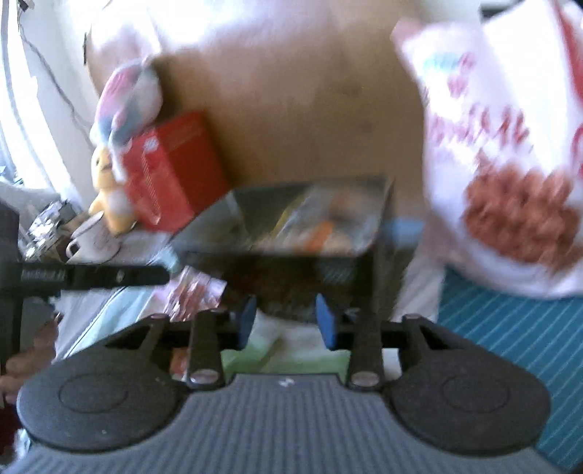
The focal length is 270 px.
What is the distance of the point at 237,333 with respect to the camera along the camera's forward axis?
86 millimetres

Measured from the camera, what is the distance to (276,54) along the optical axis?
28.3 centimetres

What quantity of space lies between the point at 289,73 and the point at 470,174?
240 millimetres

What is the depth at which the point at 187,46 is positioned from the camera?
33.6 cm

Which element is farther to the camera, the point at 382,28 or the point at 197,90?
the point at 197,90

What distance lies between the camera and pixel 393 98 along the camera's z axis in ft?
0.839

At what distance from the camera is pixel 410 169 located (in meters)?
0.310

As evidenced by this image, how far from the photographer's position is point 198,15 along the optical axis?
11.42 inches

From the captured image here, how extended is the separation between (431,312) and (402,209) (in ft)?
0.561

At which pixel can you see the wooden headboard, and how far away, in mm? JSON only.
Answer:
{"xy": [291, 102], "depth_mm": 323}

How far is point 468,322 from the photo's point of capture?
0.164 metres

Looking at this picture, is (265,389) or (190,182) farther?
(190,182)

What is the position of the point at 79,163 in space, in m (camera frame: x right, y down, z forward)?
(-0.644, -0.214, 0.645)

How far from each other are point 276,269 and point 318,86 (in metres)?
0.227

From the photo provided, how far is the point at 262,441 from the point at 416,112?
31.1cm

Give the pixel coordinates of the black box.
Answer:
(309,233)

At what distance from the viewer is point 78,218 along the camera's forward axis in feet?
2.223

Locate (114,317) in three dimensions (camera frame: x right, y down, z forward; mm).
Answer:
(-233, 116, 303)

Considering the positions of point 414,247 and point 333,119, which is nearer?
point 414,247
